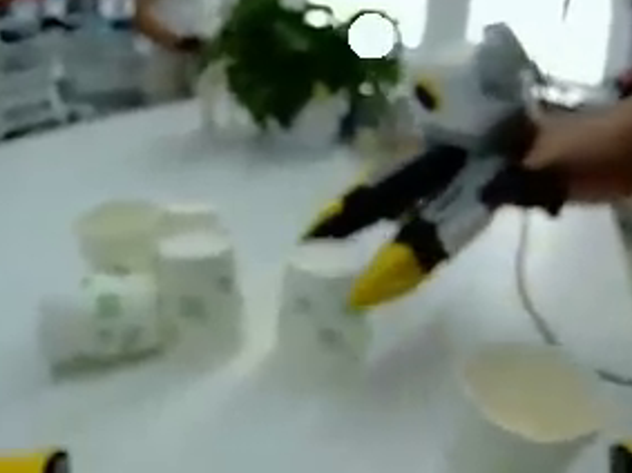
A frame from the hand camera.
Determine whether point (554, 369) or the upright cup at (521, 418) is closer to the camera.
(A) the upright cup at (521, 418) (B) point (554, 369)
A

Check which of the inverted cup at (320, 311) and point (490, 237) is farther from the camera.
(A) the inverted cup at (320, 311) (B) point (490, 237)
B

is the camera less than 430 inches away from point (454, 3)
(A) No (B) Yes
B

Range to point (590, 1)?
(A) 105.7 inches (B) 154.9 inches
B

How far does point (525, 18) lie from the point of view of this shot?
(A) 113.1 inches (B) 171.3 inches (C) 49.3 inches (D) 74.7 inches
B

Depth-wise, which is further back, point (144, 333) or point (485, 329)?
(A) point (485, 329) (B) point (144, 333)
A

